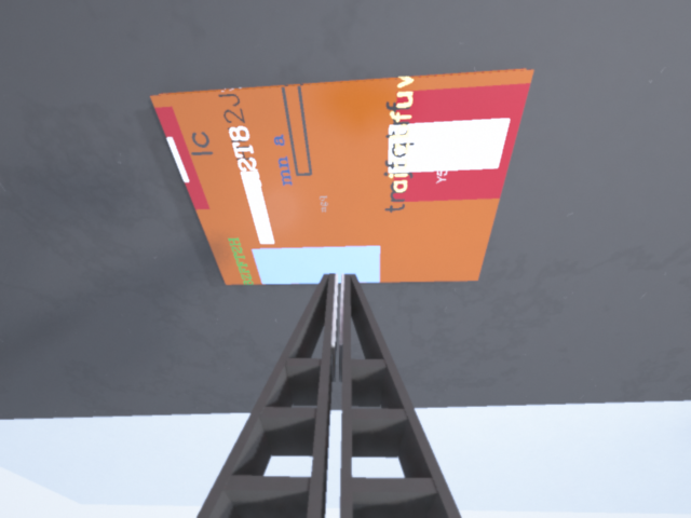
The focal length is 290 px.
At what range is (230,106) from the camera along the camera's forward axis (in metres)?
0.161

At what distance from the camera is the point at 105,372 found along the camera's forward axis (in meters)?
0.346

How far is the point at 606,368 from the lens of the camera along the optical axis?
11.64 inches

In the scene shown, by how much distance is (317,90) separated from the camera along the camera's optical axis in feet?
0.505

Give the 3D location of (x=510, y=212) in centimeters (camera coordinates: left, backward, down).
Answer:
(-11.3, -20.0, -3.2)

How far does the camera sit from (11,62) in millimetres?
161

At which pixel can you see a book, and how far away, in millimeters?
(348,174), 180 millimeters

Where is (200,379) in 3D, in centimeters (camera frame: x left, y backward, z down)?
(17.2, -34.5, 14.2)

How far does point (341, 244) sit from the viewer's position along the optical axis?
0.211m

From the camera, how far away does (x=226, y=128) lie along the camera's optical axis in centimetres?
16.8

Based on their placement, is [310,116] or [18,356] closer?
[310,116]

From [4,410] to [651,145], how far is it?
76.9cm

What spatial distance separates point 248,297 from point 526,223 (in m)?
0.228

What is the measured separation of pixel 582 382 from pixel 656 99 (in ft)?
0.921

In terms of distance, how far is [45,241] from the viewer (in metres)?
0.234

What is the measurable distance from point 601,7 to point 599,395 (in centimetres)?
36.7

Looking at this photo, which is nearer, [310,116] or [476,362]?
[310,116]

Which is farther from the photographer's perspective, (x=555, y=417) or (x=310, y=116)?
(x=555, y=417)
